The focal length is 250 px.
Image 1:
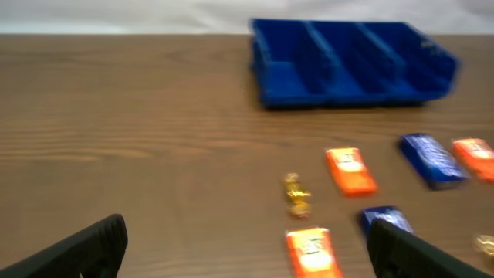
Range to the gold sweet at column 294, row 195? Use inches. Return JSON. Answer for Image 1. {"estimate_in": 11}
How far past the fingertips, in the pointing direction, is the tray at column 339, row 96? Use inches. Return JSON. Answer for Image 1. {"estimate_in": 12}
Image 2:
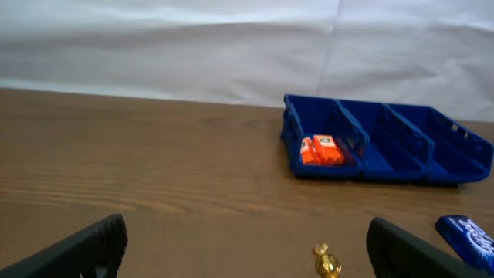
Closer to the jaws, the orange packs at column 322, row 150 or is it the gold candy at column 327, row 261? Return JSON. {"estimate": "gold candy"}
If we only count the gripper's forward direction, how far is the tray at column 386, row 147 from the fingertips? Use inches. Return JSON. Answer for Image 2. {"estimate_in": 14}
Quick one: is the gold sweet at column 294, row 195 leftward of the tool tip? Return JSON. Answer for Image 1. {"estimate": false}
